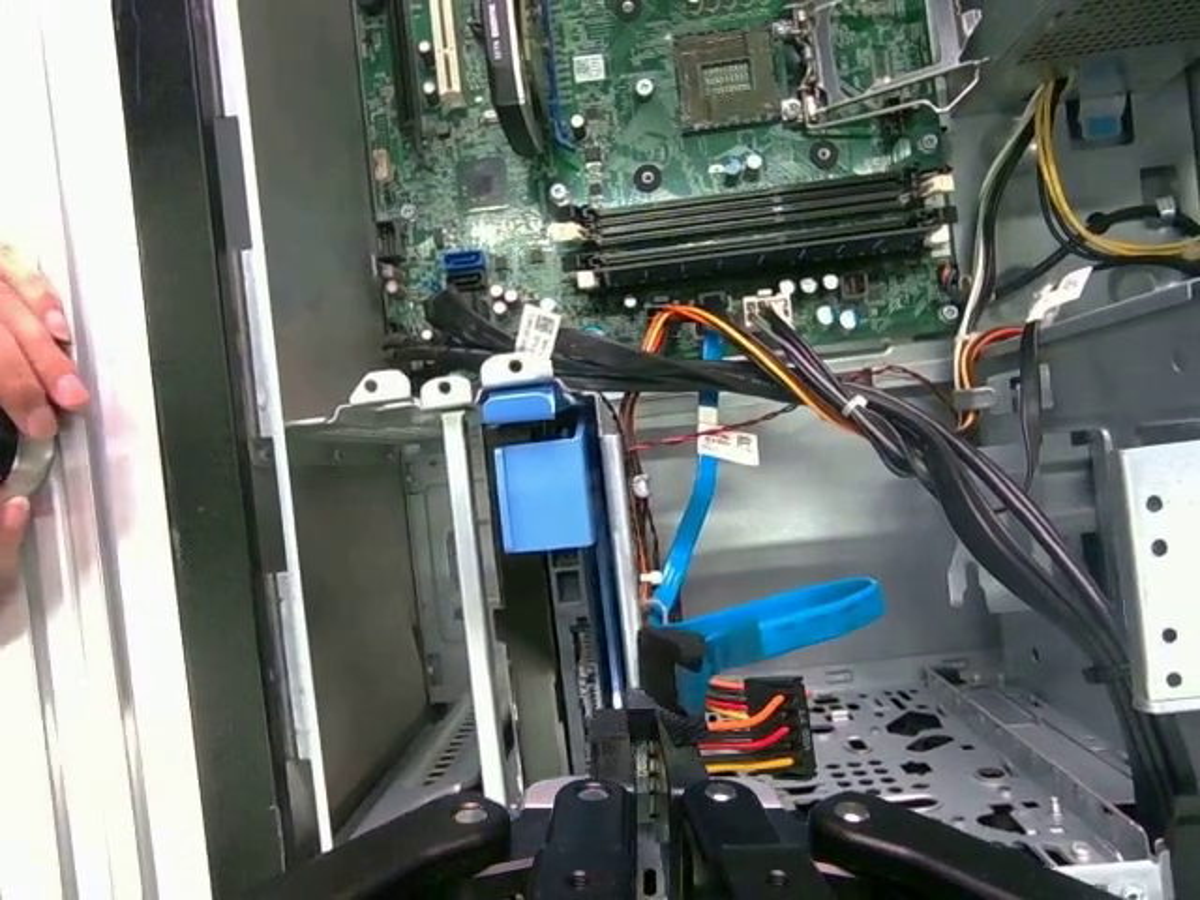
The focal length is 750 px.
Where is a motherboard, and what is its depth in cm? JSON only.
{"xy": [593, 160], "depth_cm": 32.0}
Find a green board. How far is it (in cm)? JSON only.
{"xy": [452, 192], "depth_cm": 32.5}
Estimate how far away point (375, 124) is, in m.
0.327
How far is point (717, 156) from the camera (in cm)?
31.8
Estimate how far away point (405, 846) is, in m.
0.096
